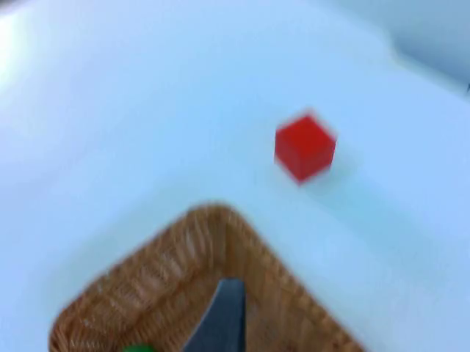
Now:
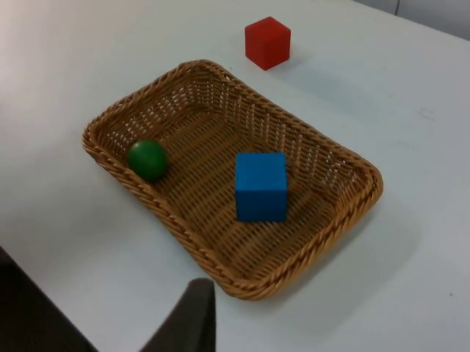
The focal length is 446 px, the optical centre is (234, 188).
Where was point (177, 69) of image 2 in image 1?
[184, 220]
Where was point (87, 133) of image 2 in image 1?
[57, 334]
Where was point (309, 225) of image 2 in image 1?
out of view
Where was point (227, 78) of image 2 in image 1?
[251, 241]
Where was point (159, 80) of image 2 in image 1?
[160, 240]
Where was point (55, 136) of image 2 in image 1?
[24, 290]
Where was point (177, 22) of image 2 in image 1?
[189, 99]
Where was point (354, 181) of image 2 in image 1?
out of view
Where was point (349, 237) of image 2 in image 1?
out of view
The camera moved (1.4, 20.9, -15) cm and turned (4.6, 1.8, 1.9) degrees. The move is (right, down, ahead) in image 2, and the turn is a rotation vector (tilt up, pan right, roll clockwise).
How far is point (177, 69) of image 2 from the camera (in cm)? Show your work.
Match in image 1: (184, 220)
Lens distortion: small
With the camera's turn undone = (184, 220) rotated by (-4.6, -1.8, -1.9) degrees = (171, 258)
Parallax in y = 258 - 69 = 189 px
Pixels from centre = 258 - 188 = 70 px
Depth = (focal length × move down - pixels from centre × move ahead) / parallax = (446 × 20.9 - 70 × (-15)) / 189 = (9321.4 - (-1050)) / 189 = 10371.4 / 189 = 54.9 cm
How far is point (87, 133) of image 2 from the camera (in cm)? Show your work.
Match in image 1: (57, 334)
Lens distortion: small
With the camera's turn undone = (57, 334) rotated by (-4.6, -1.8, -1.9) degrees = (41, 383)
Parallax in y = 383 - 133 = 250 px
Pixels from centre = 383 - 188 = 195 px
Depth = (focal length × move down - pixels from centre × move ahead) / parallax = (446 × 20.9 - 195 × (-15)) / 250 = (9321.4 - (-2925)) / 250 = 12246.4 / 250 = 49.0 cm
